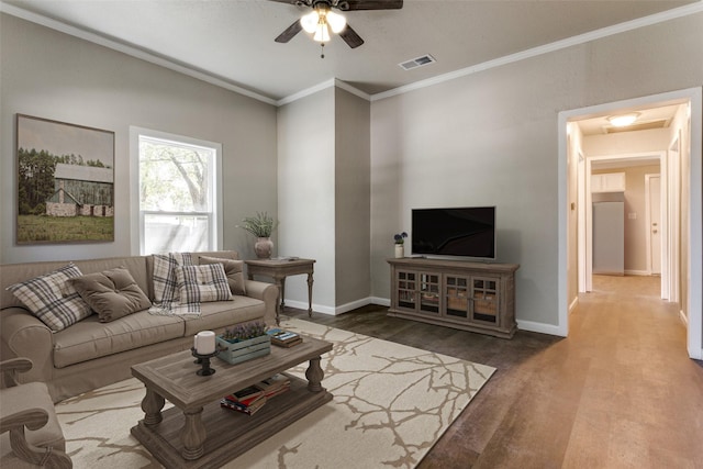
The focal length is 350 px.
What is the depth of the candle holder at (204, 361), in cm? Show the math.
Opposite edges: (190, 348), (215, 372)
Actual size ≈ 17.9 cm
Size in the image = sqrt((215 - 190)^2 + (372 - 348)^2) = 35 px
Distance = focal length * actual size / size in the image = 350 * 17.9 / 35 = 179.0 cm
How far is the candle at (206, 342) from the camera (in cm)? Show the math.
Opposite edges: (205, 330), (205, 355)
Actual size ≈ 12.7 cm
Size in the image = 355 - 330 = 25 px
Distance = focal length * actual size / size in the image = 350 * 12.7 / 25 = 177.8 cm
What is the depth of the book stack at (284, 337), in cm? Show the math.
Opposite edges: (266, 332), (302, 341)
Actual size ≈ 23.8 cm
Size in the image = sqrt((302 - 266)^2 + (341 - 332)^2) = 37 px
Distance = focal length * actual size / size in the image = 350 * 23.8 / 37 = 225.1 cm
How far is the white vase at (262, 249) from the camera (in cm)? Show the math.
Opposite edges: (264, 237), (264, 259)
Actual size ≈ 29.1 cm
Size in the image = 259 - 237 = 22 px
Distance = focal length * actual size / size in the image = 350 * 29.1 / 22 = 463.0 cm
